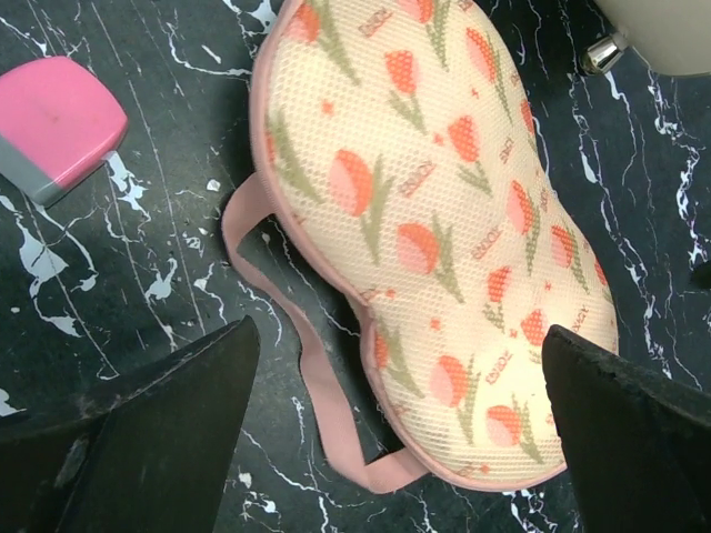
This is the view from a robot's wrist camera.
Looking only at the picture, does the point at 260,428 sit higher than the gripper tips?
No.
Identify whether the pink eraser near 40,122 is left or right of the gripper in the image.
Left.
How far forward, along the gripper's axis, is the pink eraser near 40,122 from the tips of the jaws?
Roughly 8.2cm.
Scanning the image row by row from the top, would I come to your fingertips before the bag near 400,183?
No.
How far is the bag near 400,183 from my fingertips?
Roughly 9.6cm.
